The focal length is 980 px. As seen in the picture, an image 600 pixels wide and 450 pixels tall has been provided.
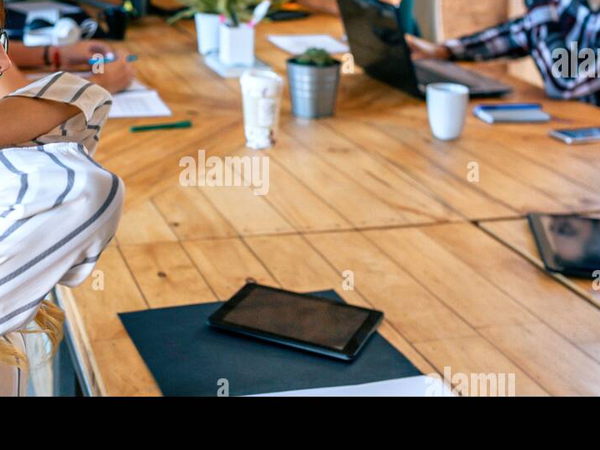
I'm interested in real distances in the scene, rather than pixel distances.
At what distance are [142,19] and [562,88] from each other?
1.78 metres

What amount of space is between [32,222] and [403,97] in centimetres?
191

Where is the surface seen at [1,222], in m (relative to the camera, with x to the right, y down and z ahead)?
(-0.23, 0.00, 0.73)

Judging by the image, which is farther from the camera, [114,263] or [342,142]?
[342,142]

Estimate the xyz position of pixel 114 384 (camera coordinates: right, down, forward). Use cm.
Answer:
(-21, 18, 112)

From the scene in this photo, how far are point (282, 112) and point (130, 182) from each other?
0.65 metres

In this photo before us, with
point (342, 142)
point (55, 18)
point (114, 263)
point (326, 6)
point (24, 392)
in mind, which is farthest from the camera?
point (326, 6)

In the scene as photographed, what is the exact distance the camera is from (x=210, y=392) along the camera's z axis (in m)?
1.11

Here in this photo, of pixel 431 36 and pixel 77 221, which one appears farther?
pixel 431 36

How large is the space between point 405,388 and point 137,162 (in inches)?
39.5

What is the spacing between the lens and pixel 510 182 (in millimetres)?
1903

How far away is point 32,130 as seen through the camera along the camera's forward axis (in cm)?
118

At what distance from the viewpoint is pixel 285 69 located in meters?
2.83

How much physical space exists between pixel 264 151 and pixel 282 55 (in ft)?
3.41

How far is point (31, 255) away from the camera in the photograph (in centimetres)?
74

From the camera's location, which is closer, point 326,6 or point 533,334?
point 533,334

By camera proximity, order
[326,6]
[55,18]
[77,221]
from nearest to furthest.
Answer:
[77,221], [55,18], [326,6]

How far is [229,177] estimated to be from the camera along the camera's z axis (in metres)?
1.91

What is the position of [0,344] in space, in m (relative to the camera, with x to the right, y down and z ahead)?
(-0.30, 0.12, 0.98)

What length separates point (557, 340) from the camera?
4.14ft

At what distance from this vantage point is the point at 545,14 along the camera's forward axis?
290cm

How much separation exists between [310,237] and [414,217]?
0.21 metres

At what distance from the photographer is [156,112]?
2346 millimetres
